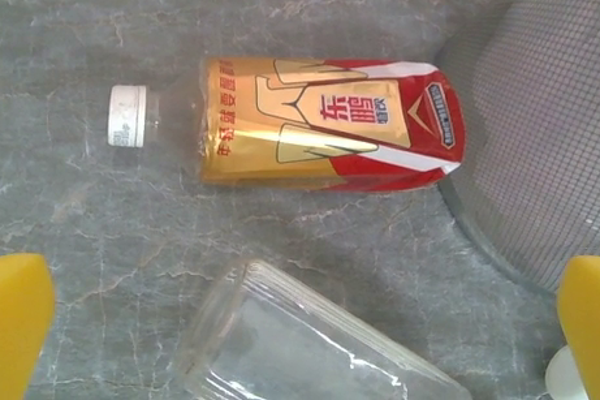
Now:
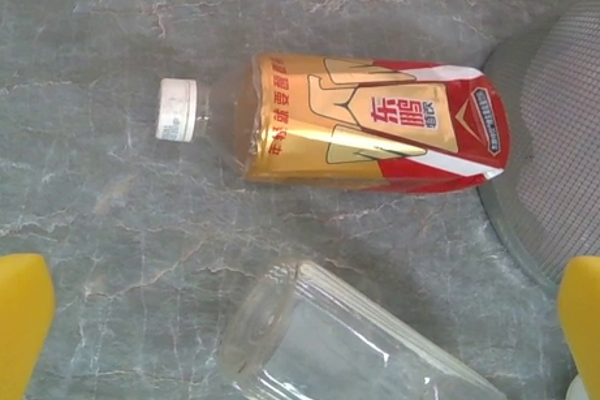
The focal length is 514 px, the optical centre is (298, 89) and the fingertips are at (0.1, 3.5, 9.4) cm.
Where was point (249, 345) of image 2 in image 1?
[200, 347]
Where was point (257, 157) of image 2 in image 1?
[205, 158]
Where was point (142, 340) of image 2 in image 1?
[101, 347]
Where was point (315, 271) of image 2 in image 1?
[265, 270]
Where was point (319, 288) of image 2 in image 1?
[278, 288]
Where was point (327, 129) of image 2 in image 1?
[275, 128]
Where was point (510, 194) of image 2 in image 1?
[468, 184]
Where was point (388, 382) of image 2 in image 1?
[356, 382]
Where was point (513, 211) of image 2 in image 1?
[472, 201]
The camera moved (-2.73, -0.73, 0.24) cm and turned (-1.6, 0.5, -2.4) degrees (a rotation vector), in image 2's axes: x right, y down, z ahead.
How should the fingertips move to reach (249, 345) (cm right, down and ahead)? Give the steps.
In image 1: (200, 347)
Lens distortion: small
With the camera's turn undone = (200, 347) rotated by (1.6, -0.5, 2.4) degrees = (186, 325)
Shift in x = 186 − 249 = -63 px
Pixels from centre = 186 − 298 = -112 px
Depth = (focal length × move right − pixels from centre × move ahead) / shift = (514 × (-2.73) − (-112) × 0.24) / (-63) = (-1403.22 − (-26.88)) / (-63) = -1376.34 / (-63) = 21.8 cm
Right of the camera = (x − centre x) × depth / focal length = (249 − 298) × 21.8 / 514 = -2.1 cm
Down from the camera = (y − centre y) × depth / focal length = (345 − 89) × 21.8 / 514 = 10.9 cm
From the fingertips = (right, down, depth) − fingertips = (-2.1, 10.9, 21.8) − (0.1, 3.5, 9.4) = (-2.2, 7.4, 12.4) cm
If I closed now, would that point be between the fingertips? no
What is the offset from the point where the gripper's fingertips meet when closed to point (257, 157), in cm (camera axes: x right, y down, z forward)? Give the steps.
In image 1: (205, 158)
Lens distortion: small
With the camera's turn undone = (205, 158) rotated by (1.6, -0.5, 2.4) degrees = (198, 140)
Shift in x = 198 − 257 = -59 px
Pixels from centre = 198 − 298 = -100 px
Depth = (focal length × move right − pixels from centre × move ahead) / shift = (514 × (-2.73) − (-100) × 0.24) / (-59) = (-1403.22 − (-24)) / (-59) = -1379.22 / (-59) = 23.4 cm
Right of the camera = (x − centre x) × depth / focal length = (257 − 298) × 23.4 / 514 = -1.9 cm
Down from the camera = (y − centre y) × depth / focal length = (157 − 89) × 23.4 / 514 = 3.1 cm
From the fingertips = (right, down, depth) − fingertips = (-1.9, 3.1, 23.4) − (0.1, 3.5, 9.4) = (-2.0, -0.4, 14.0) cm
If I closed now, would that point be between the fingertips? no
